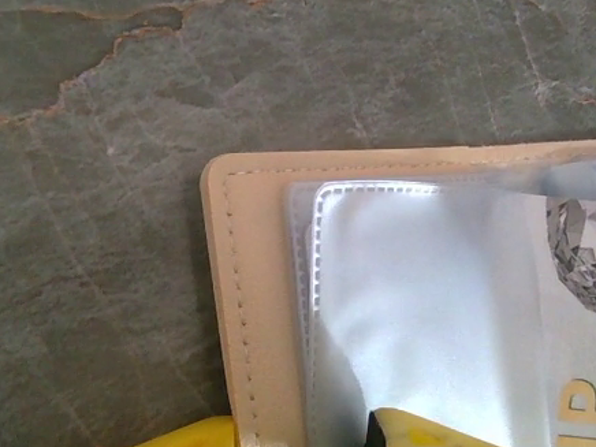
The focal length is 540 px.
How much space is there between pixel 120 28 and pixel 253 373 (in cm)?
6.2

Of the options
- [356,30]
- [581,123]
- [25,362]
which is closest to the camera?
[25,362]

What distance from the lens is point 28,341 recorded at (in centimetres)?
8.3

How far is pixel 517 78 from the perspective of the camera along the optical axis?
124 mm

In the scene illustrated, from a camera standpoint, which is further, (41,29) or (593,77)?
(593,77)

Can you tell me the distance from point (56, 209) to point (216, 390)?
0.131 feet

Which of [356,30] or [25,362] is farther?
[356,30]

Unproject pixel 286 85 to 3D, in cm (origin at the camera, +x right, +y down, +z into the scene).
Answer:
(-0.2, -2.6, 10.2)

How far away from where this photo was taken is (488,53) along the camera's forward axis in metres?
0.121

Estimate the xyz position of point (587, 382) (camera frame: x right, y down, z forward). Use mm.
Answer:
(59, 32, 106)

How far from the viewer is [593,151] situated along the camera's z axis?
0.130 m

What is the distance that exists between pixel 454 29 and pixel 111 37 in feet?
0.235

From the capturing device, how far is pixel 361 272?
0.095m

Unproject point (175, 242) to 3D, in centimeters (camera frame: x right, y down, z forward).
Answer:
(-2.1, 0.3, 9.2)

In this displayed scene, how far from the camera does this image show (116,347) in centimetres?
8.7

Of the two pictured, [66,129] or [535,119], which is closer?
[66,129]

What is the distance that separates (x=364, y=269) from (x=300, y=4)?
0.053 metres

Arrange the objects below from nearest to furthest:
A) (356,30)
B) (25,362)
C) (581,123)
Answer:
(25,362)
(356,30)
(581,123)

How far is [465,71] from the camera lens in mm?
118

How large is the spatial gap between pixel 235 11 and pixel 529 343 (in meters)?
0.086

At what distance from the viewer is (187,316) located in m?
0.092

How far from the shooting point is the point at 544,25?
0.128 meters

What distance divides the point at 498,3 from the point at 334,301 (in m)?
0.081
